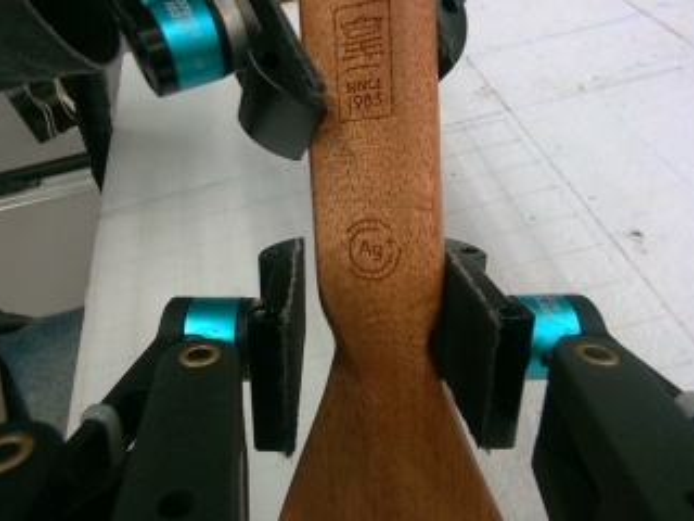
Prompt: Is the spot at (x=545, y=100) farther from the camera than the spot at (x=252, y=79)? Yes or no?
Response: yes

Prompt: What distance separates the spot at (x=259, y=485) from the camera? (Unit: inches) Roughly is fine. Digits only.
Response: 7

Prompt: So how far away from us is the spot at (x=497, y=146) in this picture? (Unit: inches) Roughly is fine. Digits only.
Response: 10

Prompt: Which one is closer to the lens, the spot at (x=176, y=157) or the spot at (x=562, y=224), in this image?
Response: spot at (x=562, y=224)

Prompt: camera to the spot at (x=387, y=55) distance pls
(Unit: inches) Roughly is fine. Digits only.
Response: 3

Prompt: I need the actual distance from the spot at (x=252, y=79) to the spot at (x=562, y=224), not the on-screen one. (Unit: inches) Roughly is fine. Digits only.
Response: 7

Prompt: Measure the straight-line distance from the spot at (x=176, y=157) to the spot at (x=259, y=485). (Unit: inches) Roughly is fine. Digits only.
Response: 8

